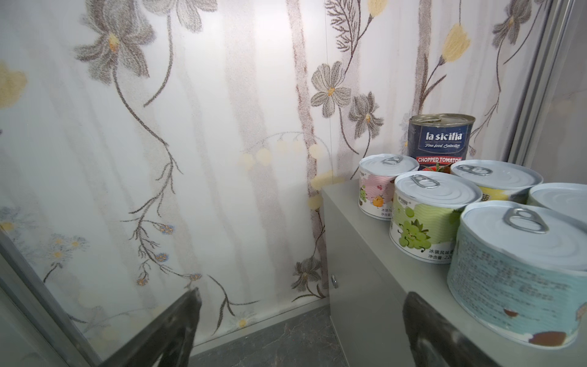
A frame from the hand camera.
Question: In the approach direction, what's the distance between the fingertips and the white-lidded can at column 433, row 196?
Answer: 0.105 m

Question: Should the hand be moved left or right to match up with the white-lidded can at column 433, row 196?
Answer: Right

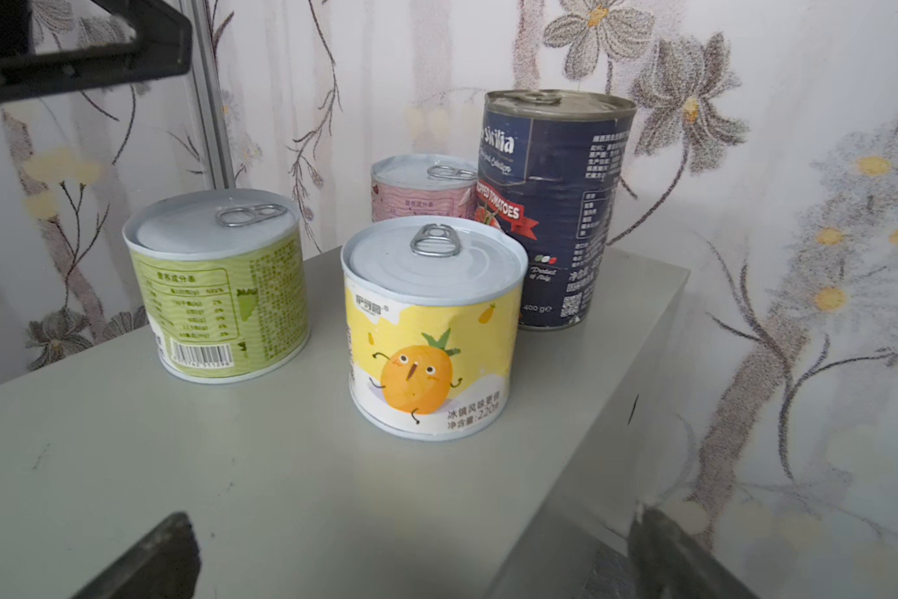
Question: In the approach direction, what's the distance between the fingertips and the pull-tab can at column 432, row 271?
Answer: 0.094 m

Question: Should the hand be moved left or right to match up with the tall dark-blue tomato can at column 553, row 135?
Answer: Right

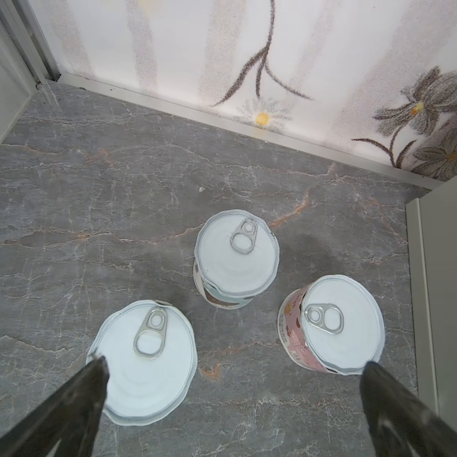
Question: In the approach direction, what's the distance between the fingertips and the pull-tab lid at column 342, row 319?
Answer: 0.096 m

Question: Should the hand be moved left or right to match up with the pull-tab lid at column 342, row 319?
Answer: Right

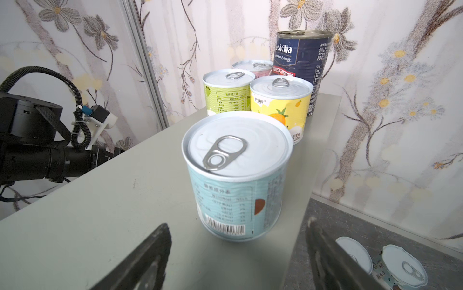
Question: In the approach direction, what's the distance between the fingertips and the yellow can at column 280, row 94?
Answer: 0.125 m

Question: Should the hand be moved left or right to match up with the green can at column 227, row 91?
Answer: Left

